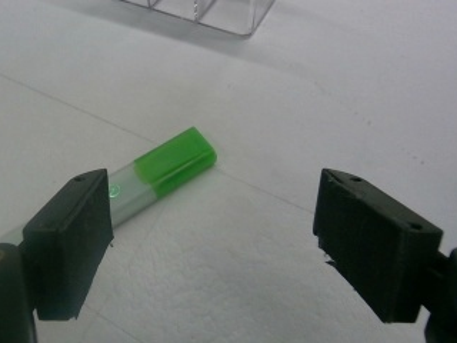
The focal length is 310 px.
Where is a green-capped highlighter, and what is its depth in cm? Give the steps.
Position in the image: (172, 165)
Edge pixels: (143, 156), (167, 193)
Apparent size = √((167 - 143)² + (193 - 156)²) = 44 px
True size ≈ 2.4 cm
Depth = focal length · true size / apparent size = 310 · 2.4 / 44 = 16.9 cm
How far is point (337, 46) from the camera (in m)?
0.220
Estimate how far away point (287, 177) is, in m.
0.174
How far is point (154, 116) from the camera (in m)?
0.200
